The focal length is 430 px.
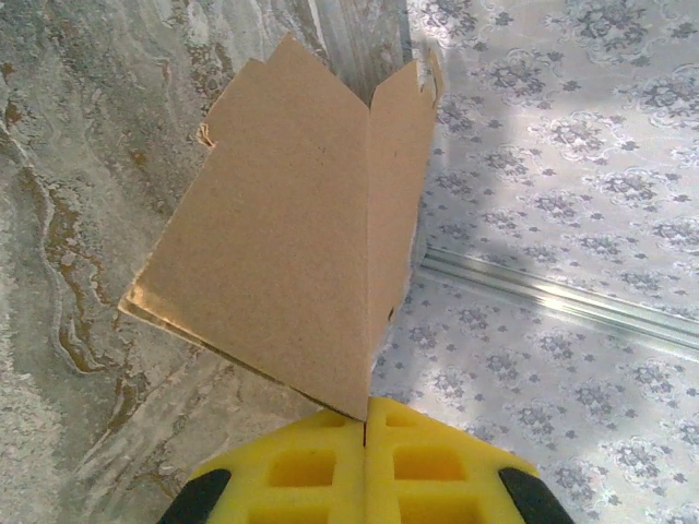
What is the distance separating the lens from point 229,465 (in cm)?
6.4

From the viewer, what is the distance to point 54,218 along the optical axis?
15.7 centimetres

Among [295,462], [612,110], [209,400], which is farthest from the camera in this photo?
[612,110]

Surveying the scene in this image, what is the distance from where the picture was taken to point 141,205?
0.189 m

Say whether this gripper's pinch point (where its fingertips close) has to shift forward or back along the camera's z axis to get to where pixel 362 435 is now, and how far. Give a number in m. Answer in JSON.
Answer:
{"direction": "back", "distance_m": 0.020}

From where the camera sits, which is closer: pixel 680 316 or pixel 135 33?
pixel 135 33

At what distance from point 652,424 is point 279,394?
526 mm

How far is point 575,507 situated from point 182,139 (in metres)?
0.629

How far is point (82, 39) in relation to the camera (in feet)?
0.486

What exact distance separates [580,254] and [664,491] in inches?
12.43

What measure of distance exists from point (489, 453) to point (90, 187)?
17.0 cm

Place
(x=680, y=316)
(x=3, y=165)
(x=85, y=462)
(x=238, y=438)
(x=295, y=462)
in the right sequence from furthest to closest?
(x=680, y=316) → (x=238, y=438) → (x=85, y=462) → (x=3, y=165) → (x=295, y=462)

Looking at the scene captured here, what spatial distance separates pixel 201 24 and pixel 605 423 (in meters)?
0.663

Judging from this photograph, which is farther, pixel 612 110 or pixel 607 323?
pixel 607 323

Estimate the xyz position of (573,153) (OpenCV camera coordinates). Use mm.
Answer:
(228, -114, 443)

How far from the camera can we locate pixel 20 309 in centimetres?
15.5

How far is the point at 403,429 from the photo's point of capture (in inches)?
2.96

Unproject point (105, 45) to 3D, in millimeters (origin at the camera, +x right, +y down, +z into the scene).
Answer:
(-92, -80, 155)

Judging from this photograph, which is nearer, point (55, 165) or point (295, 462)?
point (295, 462)

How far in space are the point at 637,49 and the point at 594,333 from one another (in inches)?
17.43

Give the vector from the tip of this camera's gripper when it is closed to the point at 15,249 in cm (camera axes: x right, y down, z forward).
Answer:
(-12.0, -4.0, 5.6)

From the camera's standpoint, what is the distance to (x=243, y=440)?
329 mm

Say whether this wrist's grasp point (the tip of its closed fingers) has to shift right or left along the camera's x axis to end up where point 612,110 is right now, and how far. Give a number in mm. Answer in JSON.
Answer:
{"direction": "right", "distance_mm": 232}

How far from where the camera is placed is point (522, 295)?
0.688 meters

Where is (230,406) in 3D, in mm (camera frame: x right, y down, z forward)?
(-87, 101, 299)

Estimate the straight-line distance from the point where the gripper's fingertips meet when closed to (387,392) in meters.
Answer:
0.605

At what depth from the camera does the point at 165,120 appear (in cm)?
18.8
